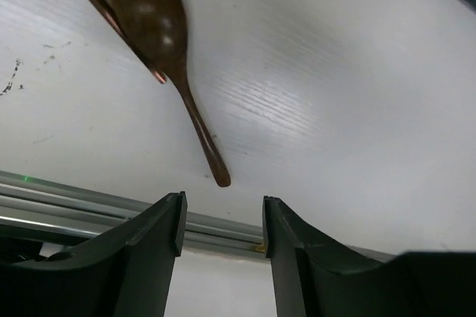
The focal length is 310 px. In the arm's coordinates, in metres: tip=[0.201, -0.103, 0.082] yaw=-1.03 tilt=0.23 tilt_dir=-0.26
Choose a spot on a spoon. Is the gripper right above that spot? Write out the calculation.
Spoon: pixel (164, 41)
Going straight down, the gripper lands at: (207, 117)
Offset right in the image ≈ -0.021 m
Offset up in the image ≈ 0.056 m
Image right, in the arm's axes = (cos(yaw), sin(yaw)) = (cos(-1.03), sin(-1.03)) = (0.515, -0.857)
Image up, in the arm's axes = (-sin(yaw), cos(yaw)) = (0.857, 0.515)
Move = offset right · image right + offset up · image up = -0.021 · (0.515, -0.857) + 0.056 · (0.857, 0.515) = (0.037, 0.047) m
Target = tip + move = (0.201, -0.103) + (0.037, 0.047) = (0.238, -0.056) m
Length of the move = √(0.037² + 0.047²) = 0.060 m
Lined up (within 0.02 m)? 0.060 ≥ 0.02, so no
